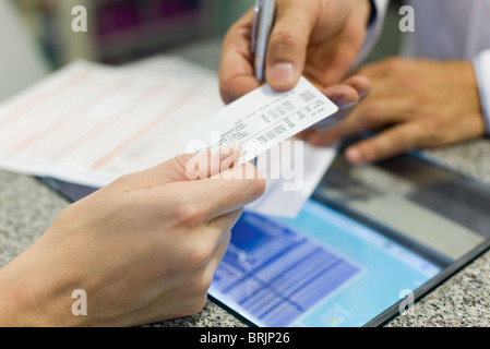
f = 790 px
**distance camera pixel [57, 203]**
Somewhere near 19 inches.

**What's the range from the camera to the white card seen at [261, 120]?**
Around 16 inches.

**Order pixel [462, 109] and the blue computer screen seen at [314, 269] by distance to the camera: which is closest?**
That would be the blue computer screen seen at [314, 269].

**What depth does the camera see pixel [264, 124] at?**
Approximately 16 inches.

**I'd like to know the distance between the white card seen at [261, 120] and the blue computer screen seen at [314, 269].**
I get 3 inches.

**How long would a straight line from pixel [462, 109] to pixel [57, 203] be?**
Just about 12 inches.

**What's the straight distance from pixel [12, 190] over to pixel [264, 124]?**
About 7 inches.

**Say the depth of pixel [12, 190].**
Pixel [12, 190] sits about 20 inches away.

